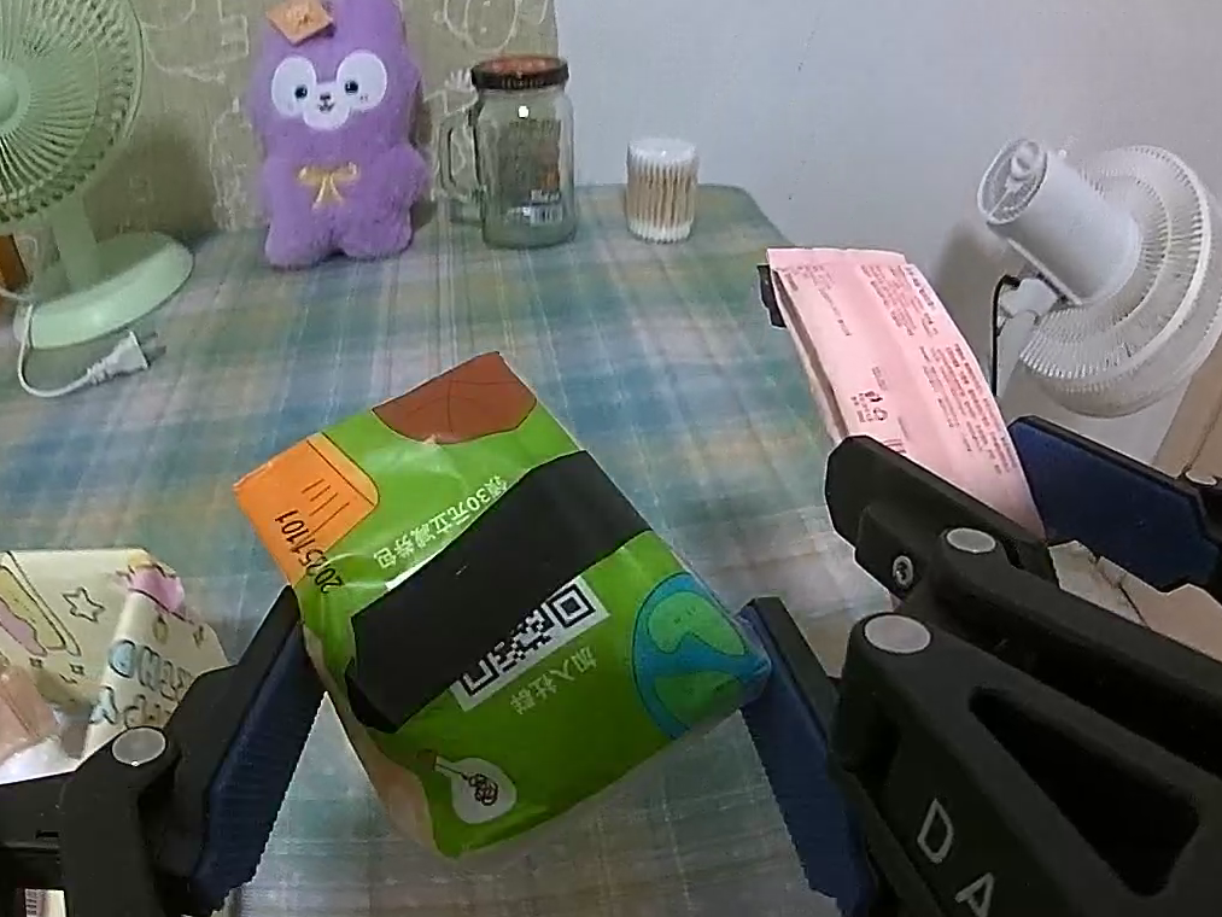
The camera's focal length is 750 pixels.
Suppose the right side of the image were blacked out. Would the purple plush toy @ 337,133 be hidden? -> No
Is it false that the pink pack @ 894,349 is closer to the camera than the green tissue pack @ 496,603? -> Yes
Measured horizontally, which side edge of the photo is a longer distance from the purple plush toy @ 337,133: left or right? -> Right
Putting the green desk fan @ 0,107 into the spot the pink pack @ 894,349 currently occupies means moving it which way in the image, left or right? -> Right
With col = 1 - int(2 * x / width), which index would the green desk fan @ 0,107 get, column 1 or column 0? -> Column 1
With y measured upward from the image's bottom edge, is the y of the green desk fan @ 0,107 greater than the y of the pink pack @ 894,349? -> Yes
